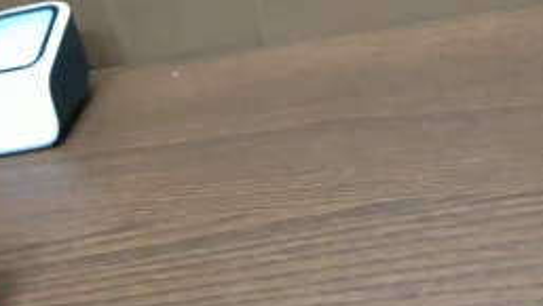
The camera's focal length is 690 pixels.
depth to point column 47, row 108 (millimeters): 553
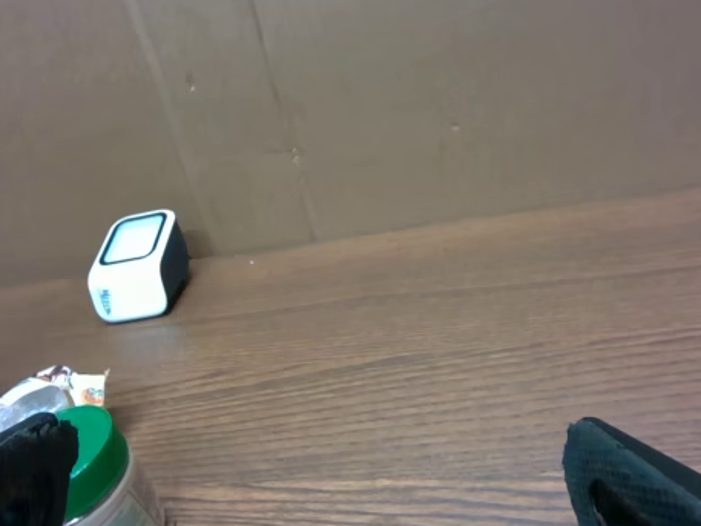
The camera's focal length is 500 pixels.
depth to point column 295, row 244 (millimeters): 664
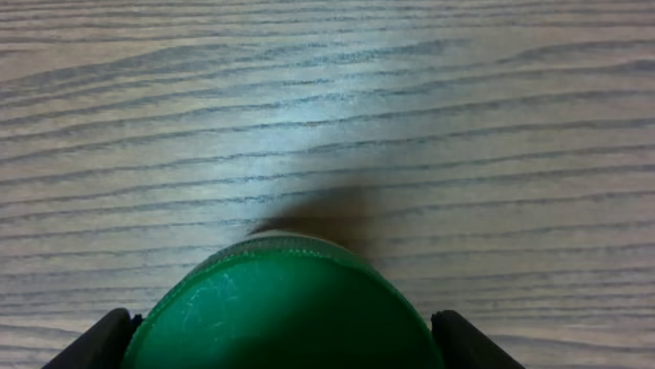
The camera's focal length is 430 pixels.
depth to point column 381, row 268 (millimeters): 181
